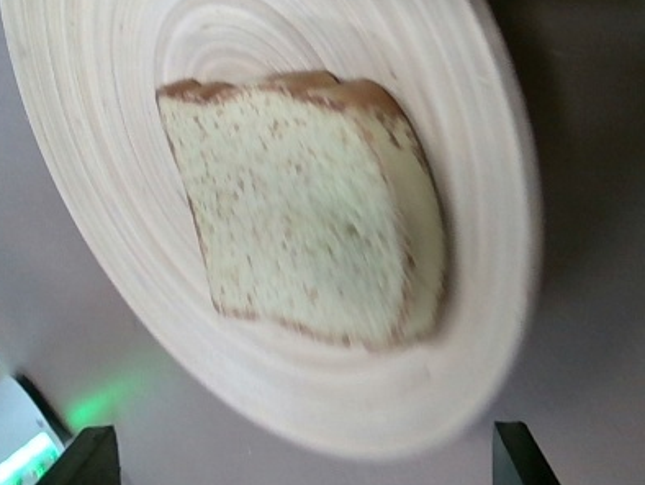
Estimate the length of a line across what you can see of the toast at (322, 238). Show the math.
Actual size ~ 11.2 cm
Endpoints: (276, 76), (352, 345)
Size in the image = sqrt((352 - 276)**2 + (345 - 76)**2) = 280 px
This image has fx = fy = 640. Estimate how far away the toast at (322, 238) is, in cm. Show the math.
Distance from the camera = focal length * actual size / size in the image = 640 * 11.2 / 280 = 25.6 cm
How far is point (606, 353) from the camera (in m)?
0.223
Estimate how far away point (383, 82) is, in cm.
21.5
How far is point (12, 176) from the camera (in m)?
0.545
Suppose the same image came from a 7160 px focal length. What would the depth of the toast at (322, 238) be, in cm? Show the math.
Distance from the camera = focal length * actual size / size in the image = 7160 * 11.2 / 280 = 286.4 cm
